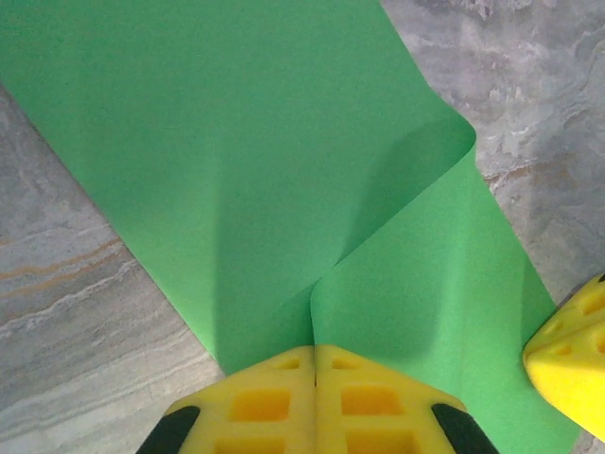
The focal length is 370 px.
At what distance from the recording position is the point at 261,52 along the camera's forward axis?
0.098m

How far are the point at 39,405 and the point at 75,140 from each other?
5.5 centimetres

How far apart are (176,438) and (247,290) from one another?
0.129 ft

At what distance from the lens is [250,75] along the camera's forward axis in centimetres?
9.6

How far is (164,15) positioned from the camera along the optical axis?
90 millimetres

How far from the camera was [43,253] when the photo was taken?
0.077 meters

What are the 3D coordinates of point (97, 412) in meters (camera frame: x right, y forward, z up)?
(-0.044, 0.078, -0.039)

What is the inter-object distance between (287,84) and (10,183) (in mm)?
68

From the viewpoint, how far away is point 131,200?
3.29 inches

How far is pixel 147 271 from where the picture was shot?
0.083m

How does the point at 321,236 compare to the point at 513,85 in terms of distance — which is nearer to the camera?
the point at 321,236

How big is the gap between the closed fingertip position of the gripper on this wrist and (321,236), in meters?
0.033

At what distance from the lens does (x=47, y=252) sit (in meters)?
0.077

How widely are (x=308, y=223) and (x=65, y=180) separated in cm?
5.6

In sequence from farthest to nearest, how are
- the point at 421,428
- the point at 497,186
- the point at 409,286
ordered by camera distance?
the point at 497,186 → the point at 409,286 → the point at 421,428

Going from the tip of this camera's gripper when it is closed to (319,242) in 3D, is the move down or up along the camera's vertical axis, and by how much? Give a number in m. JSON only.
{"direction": "up", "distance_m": 0.031}

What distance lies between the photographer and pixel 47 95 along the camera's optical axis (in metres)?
0.079

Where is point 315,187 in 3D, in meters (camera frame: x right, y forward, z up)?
(0.002, 0.099, 0.011)

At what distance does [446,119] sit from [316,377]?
3.52 inches

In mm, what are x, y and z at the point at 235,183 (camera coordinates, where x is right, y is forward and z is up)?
(-18, 92, 11)

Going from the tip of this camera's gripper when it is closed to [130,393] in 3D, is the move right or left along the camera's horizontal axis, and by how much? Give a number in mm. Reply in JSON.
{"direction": "left", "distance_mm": 40}

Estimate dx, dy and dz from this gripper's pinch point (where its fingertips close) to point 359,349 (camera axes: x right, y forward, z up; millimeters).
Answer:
(12, 4, 3)

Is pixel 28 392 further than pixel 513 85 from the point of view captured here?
No

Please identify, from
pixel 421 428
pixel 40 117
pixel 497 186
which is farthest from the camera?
pixel 497 186

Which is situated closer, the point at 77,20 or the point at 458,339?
the point at 77,20

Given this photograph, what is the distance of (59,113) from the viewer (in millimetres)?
80

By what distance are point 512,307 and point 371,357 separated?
5.6cm
